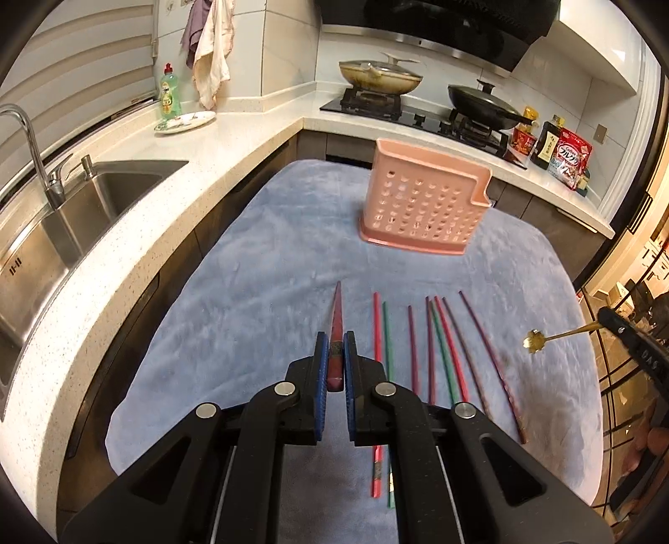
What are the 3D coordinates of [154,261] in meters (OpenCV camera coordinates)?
(-0.231, -0.013, 0.270)

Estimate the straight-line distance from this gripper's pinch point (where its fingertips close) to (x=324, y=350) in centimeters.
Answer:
2.4

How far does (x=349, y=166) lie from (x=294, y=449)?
553mm

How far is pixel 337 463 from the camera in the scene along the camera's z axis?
18.8 cm

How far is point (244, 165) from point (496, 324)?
50.7 centimetres

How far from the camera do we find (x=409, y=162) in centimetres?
28.6

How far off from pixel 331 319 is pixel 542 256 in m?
0.506

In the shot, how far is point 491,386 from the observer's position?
24.9 centimetres

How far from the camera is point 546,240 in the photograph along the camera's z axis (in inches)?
19.79

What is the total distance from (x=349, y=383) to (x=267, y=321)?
0.210 m

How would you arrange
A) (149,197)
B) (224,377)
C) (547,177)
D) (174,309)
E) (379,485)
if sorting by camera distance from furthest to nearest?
(547,177) → (149,197) → (174,309) → (224,377) → (379,485)

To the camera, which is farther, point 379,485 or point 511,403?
point 511,403

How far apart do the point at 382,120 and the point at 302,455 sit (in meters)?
0.859

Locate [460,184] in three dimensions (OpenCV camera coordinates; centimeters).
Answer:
(16.4, -11.5, 29.6)

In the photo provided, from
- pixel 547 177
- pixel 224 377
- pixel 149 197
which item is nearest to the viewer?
pixel 224 377

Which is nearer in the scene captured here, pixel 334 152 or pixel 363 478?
pixel 363 478

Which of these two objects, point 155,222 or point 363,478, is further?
point 155,222

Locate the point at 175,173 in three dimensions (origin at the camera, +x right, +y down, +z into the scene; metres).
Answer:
(-0.293, -0.181, 0.380)

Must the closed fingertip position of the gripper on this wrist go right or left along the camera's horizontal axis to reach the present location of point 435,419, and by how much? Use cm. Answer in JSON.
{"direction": "right", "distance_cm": 3.2}

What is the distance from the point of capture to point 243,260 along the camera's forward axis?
0.333 m

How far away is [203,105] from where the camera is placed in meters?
0.640

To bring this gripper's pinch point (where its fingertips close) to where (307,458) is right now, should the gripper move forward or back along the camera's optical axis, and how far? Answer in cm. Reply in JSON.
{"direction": "forward", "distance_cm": 5.8}

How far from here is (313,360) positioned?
9.8 cm

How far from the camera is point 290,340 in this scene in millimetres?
268

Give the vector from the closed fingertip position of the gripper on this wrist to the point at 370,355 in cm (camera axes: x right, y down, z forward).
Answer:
(3.8, 5.6, 13.7)

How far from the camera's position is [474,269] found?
0.382m

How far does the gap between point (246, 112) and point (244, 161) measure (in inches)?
15.62
